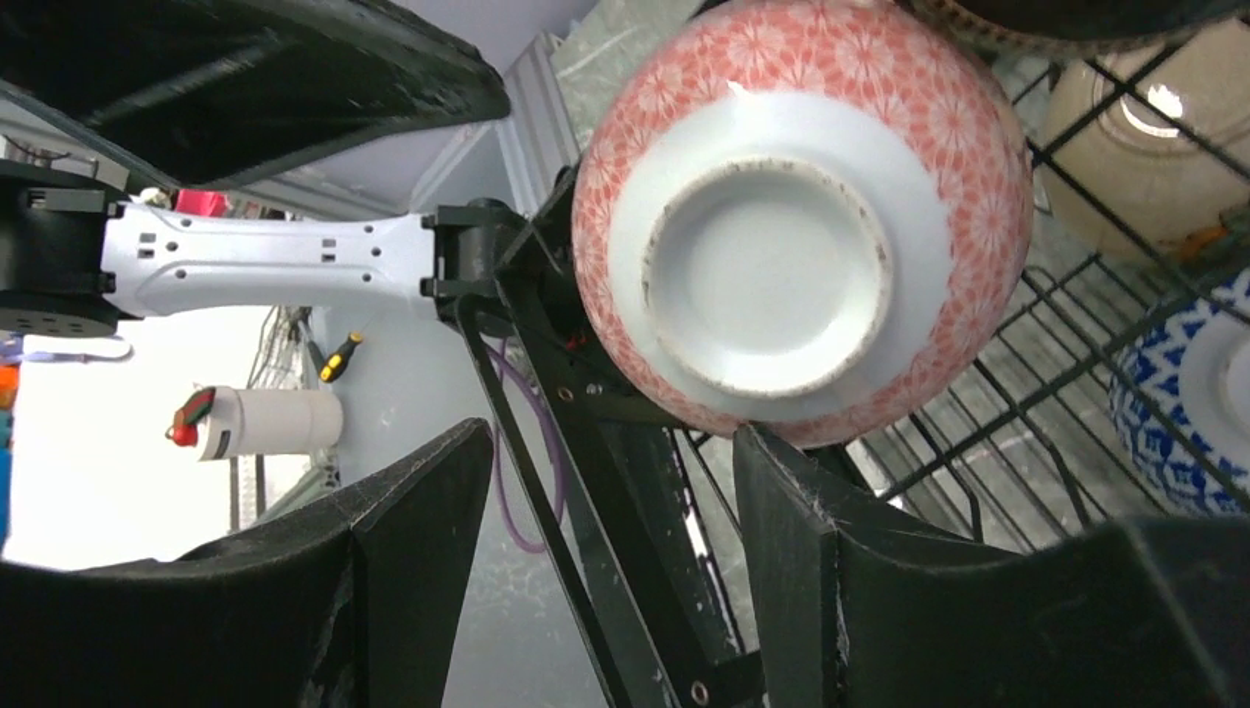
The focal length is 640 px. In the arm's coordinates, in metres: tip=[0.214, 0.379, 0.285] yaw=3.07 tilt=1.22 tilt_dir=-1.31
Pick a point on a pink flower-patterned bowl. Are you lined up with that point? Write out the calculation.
Pink flower-patterned bowl: at (805, 202)
Going straight down, the gripper lands at: (955, 468)
Gap right in the image: about 0.055 m (as if seen from straight overhead; perspective puts the point's pixel left of the landing spot)
Gap up in the image: about 0.037 m
Image right, in the arm's axes = (cos(yaw), sin(yaw)) = (cos(3.07), sin(3.07)) = (-0.997, 0.072)
Image up, in the arm's axes = (-sin(yaw), cos(yaw)) = (-0.072, -0.997)
Move = gap right * image right + gap up * image up = 0.055 * (-0.997, 0.072) + 0.037 * (-0.072, -0.997) = (-0.057, -0.033) m
New position = tip + move = (0.214, 0.379) + (-0.057, -0.033) = (0.157, 0.346) m
Distance to move = sqrt((-0.057)^2 + (-0.033)^2) = 0.066 m
Lined up (within 0.02 m)? 0.066 >= 0.02, so no
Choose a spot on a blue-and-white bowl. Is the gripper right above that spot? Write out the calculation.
Blue-and-white bowl: at (1187, 362)
Going straight down, the gripper lands at: (955, 468)
Gap right in the image: about 0.104 m
Gap up in the image: about 0.034 m
Image right, in the arm's axes = (cos(yaw), sin(yaw)) = (cos(3.07), sin(3.07)) = (-0.997, 0.072)
Image up, in the arm's axes = (-sin(yaw), cos(yaw)) = (-0.072, -0.997)
Move = gap right * image right + gap up * image up = 0.104 * (-0.997, 0.072) + 0.034 * (-0.072, -0.997) = (-0.106, -0.026) m
New position = tip + move = (0.214, 0.379) + (-0.106, -0.026) = (0.108, 0.353) m
Distance to move = sqrt((-0.106)^2 + (-0.026)^2) = 0.109 m
Lined up (within 0.02 m)? 0.109 >= 0.02, so no
